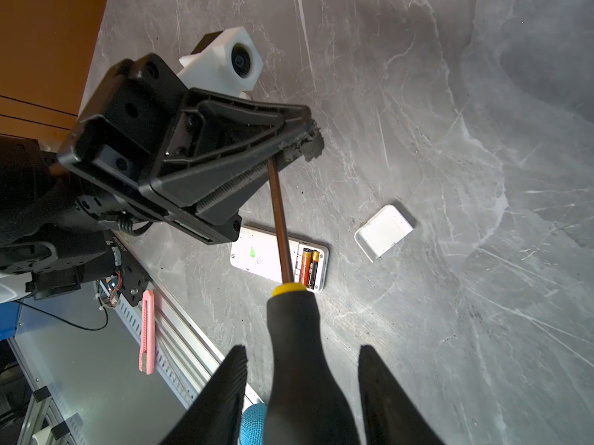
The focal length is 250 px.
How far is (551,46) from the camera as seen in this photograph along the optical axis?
21.0 cm

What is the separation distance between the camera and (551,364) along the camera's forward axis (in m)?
0.22

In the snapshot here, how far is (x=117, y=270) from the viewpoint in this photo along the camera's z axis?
0.49 m

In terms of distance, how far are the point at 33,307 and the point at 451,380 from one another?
954 millimetres

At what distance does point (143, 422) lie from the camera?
1.628ft

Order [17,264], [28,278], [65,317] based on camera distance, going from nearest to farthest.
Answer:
[17,264]
[28,278]
[65,317]

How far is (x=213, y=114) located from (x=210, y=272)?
299 mm

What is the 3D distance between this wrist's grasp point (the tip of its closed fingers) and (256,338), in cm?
29.7

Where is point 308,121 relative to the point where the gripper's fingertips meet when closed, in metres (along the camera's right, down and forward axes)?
(0.005, -0.094, 0.024)

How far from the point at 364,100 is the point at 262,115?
195 millimetres

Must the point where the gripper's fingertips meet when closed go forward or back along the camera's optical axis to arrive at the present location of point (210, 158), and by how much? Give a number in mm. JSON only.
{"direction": "forward", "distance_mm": 29}

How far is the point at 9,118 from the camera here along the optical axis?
1.680 ft

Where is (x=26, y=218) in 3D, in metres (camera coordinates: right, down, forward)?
(-0.155, -0.002, 0.146)

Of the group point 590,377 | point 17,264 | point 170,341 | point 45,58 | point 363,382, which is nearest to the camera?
point 363,382

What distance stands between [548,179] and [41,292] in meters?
0.64

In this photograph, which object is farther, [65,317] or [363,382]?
[65,317]

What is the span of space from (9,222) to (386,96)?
1.037 ft

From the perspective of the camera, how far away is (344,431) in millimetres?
72

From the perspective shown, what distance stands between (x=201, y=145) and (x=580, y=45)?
31.5cm

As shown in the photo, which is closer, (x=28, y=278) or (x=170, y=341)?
(x=28, y=278)

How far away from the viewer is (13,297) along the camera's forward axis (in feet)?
1.13

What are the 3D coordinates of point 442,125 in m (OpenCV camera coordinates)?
(0.148, -0.093, 0.249)

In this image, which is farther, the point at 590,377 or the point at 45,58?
the point at 45,58

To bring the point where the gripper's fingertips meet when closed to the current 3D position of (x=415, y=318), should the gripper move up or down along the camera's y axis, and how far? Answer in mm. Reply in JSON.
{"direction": "down", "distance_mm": 49}

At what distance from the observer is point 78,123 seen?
0.384ft

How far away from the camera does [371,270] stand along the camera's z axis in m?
0.29

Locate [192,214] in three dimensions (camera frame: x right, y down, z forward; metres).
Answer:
(-0.060, -0.004, 0.145)
